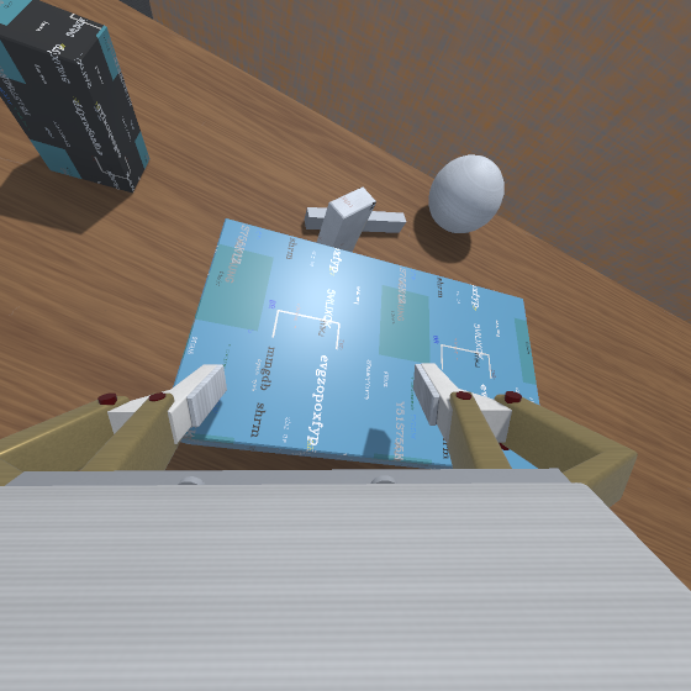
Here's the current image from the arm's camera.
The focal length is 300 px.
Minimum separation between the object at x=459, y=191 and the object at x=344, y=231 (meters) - 0.086 m
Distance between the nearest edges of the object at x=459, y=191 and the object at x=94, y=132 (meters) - 0.236 m
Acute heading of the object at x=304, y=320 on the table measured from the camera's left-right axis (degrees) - 5 deg
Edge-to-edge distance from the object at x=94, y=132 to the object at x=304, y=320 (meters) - 0.100 m
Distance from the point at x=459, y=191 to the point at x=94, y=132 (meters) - 0.260 m
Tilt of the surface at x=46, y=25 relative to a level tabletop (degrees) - 0 deg
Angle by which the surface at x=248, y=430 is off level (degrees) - 0 deg
